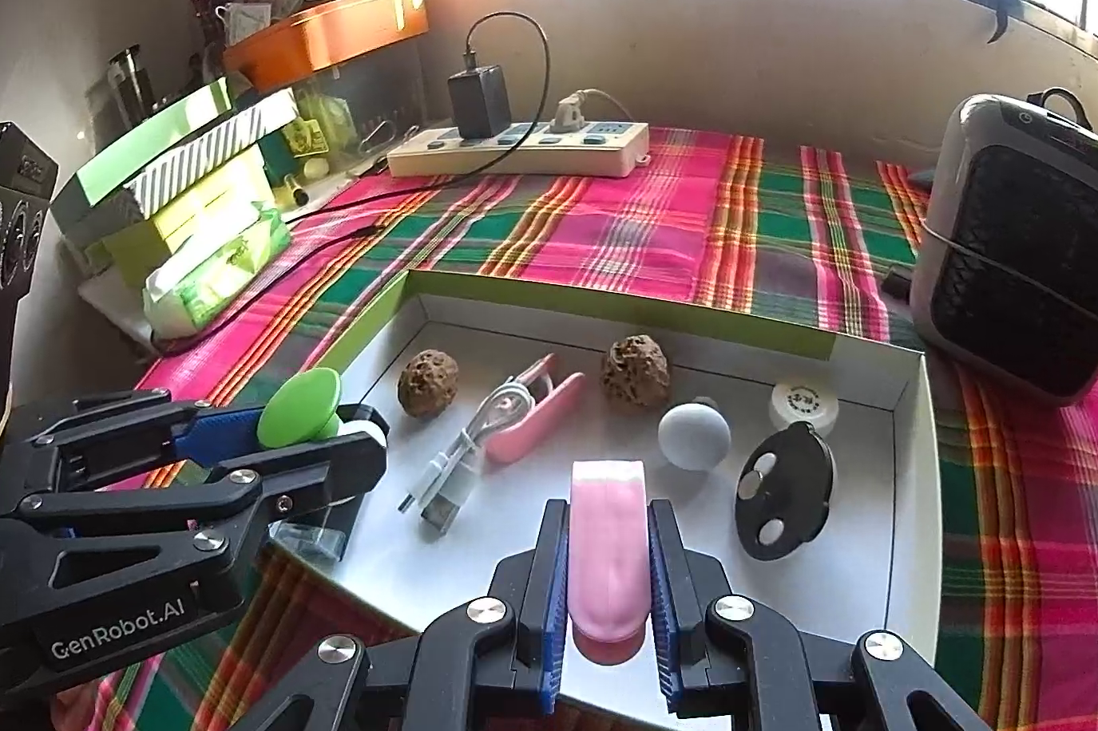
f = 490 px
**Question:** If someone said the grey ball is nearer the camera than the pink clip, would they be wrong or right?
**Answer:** Wrong.

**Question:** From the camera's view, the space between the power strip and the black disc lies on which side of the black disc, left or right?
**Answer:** Left.

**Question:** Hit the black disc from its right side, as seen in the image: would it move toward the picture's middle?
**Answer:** Yes.

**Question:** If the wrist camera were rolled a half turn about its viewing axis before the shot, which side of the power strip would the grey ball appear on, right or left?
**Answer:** Left.

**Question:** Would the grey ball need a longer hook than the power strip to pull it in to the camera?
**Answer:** No.

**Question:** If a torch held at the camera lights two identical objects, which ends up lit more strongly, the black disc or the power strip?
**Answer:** The black disc.

